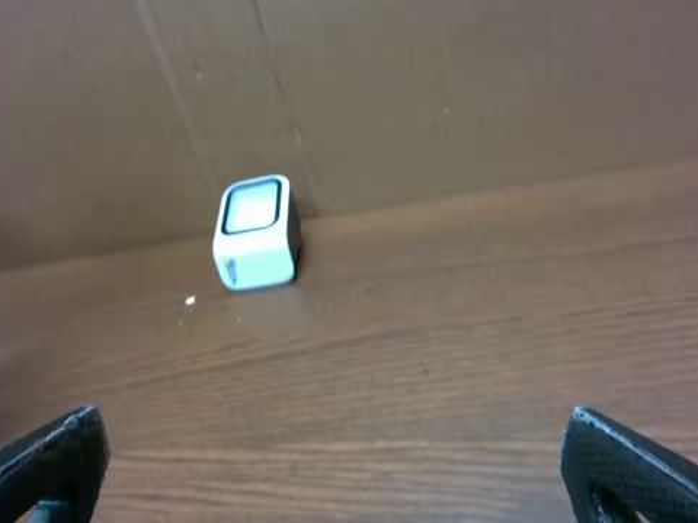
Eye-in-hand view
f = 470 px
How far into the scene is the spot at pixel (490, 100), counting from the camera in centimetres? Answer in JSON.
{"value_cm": 56.5}
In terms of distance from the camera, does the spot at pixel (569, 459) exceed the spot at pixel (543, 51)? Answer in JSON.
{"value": false}
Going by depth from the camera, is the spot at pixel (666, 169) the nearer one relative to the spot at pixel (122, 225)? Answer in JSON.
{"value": true}
